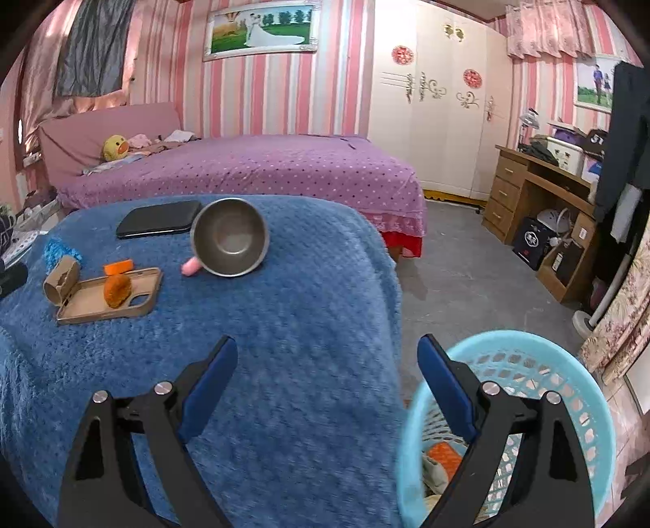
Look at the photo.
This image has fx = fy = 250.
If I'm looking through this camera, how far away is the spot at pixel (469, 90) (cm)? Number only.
169.8
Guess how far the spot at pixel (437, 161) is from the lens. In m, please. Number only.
2.131
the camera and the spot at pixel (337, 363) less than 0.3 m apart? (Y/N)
Y
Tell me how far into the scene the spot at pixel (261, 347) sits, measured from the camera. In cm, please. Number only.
18.0
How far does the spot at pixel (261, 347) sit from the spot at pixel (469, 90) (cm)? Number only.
276.4
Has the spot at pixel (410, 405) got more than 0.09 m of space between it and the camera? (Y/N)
Y
